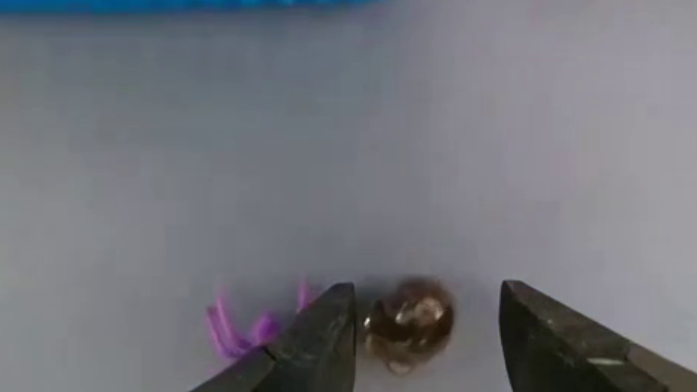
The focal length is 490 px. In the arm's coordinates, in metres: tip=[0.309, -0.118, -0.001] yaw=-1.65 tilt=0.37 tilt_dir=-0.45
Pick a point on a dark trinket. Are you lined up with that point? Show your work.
Dark trinket: pixel (409, 321)
Where the gripper would land: (426, 314)
Gap right in the picture: about -0.005 m
Gap up in the picture: about 0.000 m
Picture right, in the arm's axes = (cos(yaw), sin(yaw)) = (cos(-1.65), sin(-1.65)) = (-0.079, -0.997)
Picture up, in the arm's axes = (-sin(yaw), cos(yaw)) = (0.997, -0.079)
Move = gap right * picture right + gap up * picture up = -0.005 * (-0.079, -0.997) + 0.000 * (0.997, -0.079) = (0.000, 0.005) m
New position = tip + move = (0.309, -0.118) + (0.000, 0.005) = (0.309, -0.113) m
Length of the move = sqrt(0.000^2 + 0.005^2) = 0.005 m
Lined up (within 0.02 m)? 0.005 < 0.02, so yes
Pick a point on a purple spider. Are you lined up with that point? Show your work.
Purple spider: pixel (261, 326)
Where the gripper would land: (426, 314)
Gap right in the picture: about -0.036 m
Gap up in the picture: about -0.002 m
Picture right, in the arm's axes = (cos(yaw), sin(yaw)) = (cos(-1.65), sin(-1.65)) = (-0.079, -0.997)
Picture up, in the arm's axes = (-sin(yaw), cos(yaw)) = (0.997, -0.079)
Move = gap right * picture right + gap up * picture up = -0.036 * (-0.079, -0.997) + (-0.002) * (0.997, -0.079) = (0.001, 0.036) m
New position = tip + move = (0.309, -0.118) + (0.001, 0.036) = (0.310, -0.082) m
Length of the move = sqrt(0.001^2 + 0.036^2) = 0.036 m
Lined up (within 0.02 m)? 0.036 >= 0.02, so no
